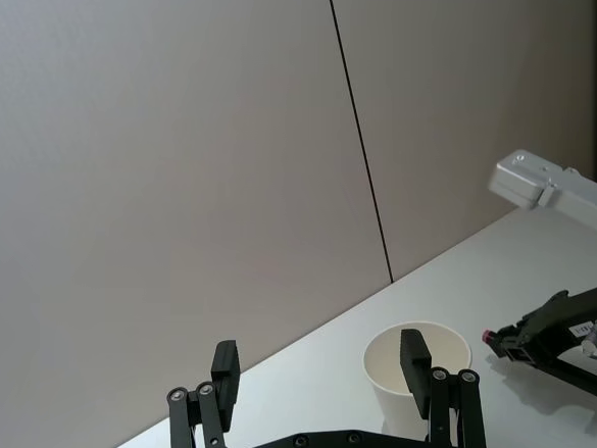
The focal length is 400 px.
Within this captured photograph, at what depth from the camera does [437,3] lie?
612 millimetres

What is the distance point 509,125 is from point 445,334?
0.558 meters

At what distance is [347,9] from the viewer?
0.546 m

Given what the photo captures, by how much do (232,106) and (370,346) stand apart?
0.331 m

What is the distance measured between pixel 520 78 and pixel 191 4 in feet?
1.983

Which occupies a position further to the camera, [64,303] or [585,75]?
[585,75]

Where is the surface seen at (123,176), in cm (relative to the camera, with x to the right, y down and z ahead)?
(-20.3, -5.6, 46.6)

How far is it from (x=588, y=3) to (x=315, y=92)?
62.9 centimetres

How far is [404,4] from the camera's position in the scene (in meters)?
0.586

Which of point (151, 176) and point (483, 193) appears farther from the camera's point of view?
point (483, 193)

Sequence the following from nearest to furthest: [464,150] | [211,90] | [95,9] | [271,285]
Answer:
[95,9] < [211,90] < [271,285] < [464,150]

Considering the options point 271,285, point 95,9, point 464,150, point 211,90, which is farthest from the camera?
point 464,150

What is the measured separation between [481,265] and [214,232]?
0.420m

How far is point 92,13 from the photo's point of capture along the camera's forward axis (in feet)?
1.352

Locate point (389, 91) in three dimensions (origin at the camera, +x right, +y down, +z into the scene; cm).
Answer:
(13.9, -20.2, 61.0)

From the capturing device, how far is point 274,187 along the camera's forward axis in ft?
1.838

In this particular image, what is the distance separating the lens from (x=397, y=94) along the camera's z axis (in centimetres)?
61.9

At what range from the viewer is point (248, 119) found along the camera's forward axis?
520 millimetres

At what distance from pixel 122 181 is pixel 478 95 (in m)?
0.595

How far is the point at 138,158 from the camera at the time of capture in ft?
1.537

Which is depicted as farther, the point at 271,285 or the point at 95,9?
the point at 271,285

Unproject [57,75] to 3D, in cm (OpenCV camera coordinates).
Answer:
(-24.9, -15.4, 41.1)

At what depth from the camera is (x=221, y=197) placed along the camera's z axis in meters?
0.529
